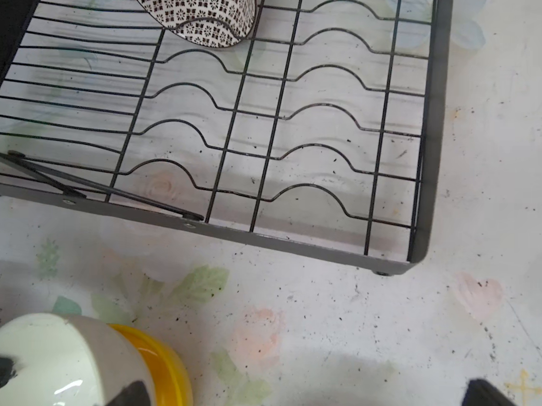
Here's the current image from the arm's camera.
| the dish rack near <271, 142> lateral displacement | Left: 3.0cm |
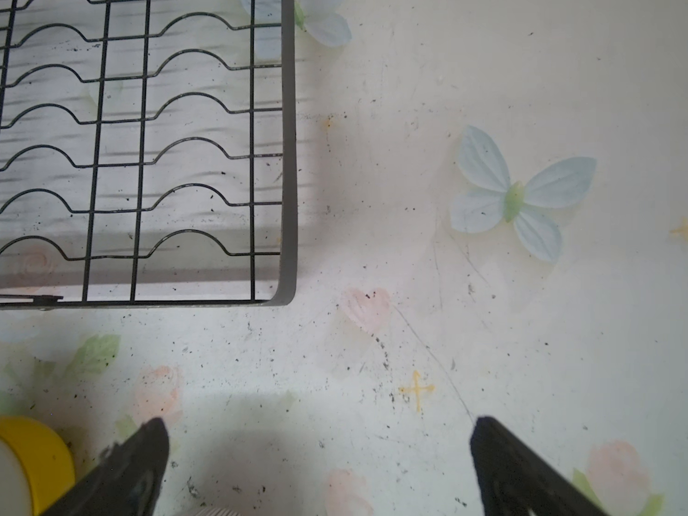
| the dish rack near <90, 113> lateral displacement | Left: 19.4cm |
